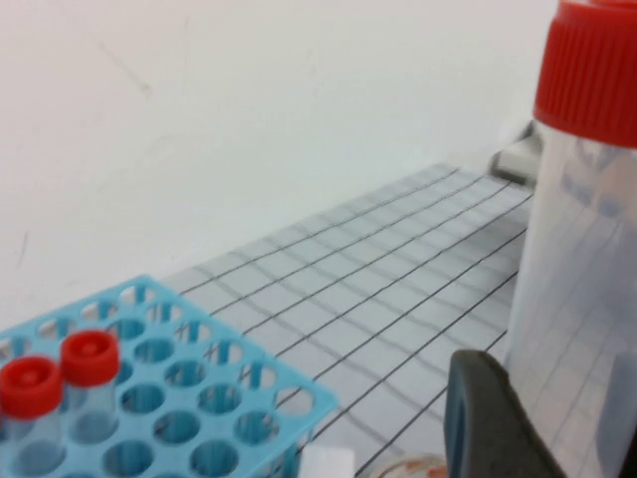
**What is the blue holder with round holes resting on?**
A white tiled surface

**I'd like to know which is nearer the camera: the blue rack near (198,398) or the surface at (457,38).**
the blue rack near (198,398)

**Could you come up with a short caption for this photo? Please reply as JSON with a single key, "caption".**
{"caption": "A gripper holds a red-capped tube near a blue rack on a white tiled surface"}

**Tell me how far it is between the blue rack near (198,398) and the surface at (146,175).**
about 22.3 cm

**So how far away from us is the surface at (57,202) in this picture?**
about 45.3 cm

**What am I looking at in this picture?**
A close-up from a gripper's camera shows a translucent tube with a red cap at the right, with a light blue rack holding more red-capped tubes on a white tiled surface behind it.

